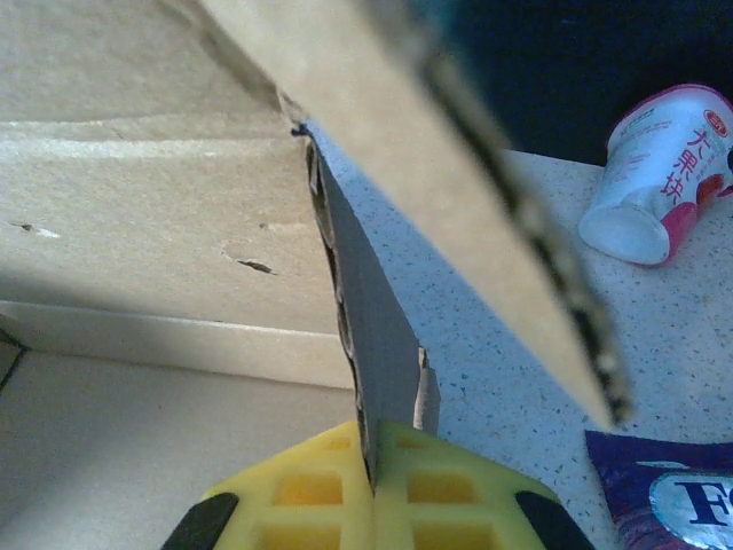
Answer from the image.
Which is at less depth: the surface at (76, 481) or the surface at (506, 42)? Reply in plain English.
That would be the surface at (76, 481).
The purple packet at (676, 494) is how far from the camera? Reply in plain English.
I'd say 203 millimetres.
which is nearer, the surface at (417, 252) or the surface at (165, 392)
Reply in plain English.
The surface at (165, 392) is closer to the camera.
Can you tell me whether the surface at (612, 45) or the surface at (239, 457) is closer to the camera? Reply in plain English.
Closer: the surface at (239, 457)
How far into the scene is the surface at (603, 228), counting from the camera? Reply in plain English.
The depth is 318 millimetres.
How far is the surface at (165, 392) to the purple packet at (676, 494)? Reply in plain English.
Looks like 272 millimetres.
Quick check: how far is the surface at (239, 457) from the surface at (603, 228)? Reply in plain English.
Roughly 283 millimetres in a straight line.
